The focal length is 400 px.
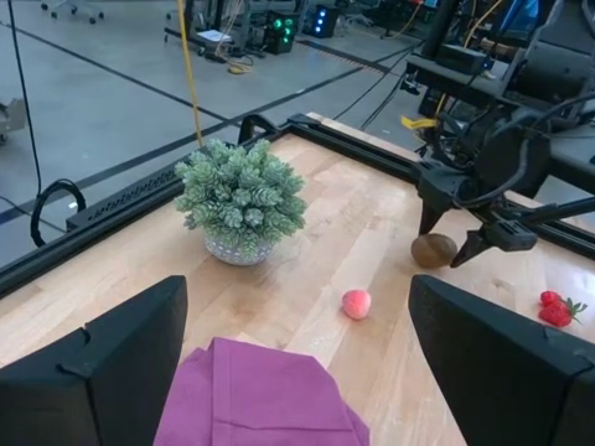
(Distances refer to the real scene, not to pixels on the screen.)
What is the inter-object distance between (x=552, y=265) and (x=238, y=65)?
3.942 meters

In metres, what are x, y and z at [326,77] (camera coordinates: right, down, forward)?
(0.314, -1.622, 4.514)

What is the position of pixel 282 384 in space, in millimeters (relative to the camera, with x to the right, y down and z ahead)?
(-14, 137, 338)

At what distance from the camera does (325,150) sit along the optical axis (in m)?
0.862

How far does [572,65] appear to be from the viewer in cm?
42.4

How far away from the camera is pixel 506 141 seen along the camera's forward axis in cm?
40.8

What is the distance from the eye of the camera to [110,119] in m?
2.494

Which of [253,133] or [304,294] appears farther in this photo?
[253,133]

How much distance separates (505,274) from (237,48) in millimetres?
4318

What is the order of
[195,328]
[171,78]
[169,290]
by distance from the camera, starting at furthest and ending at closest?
1. [171,78]
2. [195,328]
3. [169,290]

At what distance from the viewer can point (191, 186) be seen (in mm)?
442

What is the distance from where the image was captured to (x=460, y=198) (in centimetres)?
47.4

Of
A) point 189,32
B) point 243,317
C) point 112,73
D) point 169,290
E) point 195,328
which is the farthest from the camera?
point 189,32

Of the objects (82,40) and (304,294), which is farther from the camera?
(82,40)

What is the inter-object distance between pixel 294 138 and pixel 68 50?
3.417m

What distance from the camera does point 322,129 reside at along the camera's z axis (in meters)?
0.926

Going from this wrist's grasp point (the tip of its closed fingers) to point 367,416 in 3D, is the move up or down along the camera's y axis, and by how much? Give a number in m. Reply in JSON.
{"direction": "down", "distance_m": 0.160}

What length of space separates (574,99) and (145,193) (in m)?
0.508

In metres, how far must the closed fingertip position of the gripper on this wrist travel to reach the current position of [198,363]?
0.264

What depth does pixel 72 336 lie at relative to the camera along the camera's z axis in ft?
0.222

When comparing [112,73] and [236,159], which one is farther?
[112,73]

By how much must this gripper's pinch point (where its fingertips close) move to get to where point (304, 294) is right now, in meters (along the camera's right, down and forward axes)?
(0.006, 0.067, 0.380)

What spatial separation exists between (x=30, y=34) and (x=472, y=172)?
427.6cm

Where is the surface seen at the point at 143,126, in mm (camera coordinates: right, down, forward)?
(-1000, -621, 2523)

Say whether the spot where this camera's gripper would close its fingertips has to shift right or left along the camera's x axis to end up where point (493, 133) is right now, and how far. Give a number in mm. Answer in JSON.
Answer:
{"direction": "right", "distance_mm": 191}

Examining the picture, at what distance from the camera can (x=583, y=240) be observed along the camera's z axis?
2.523ft

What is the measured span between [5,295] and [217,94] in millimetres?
3178
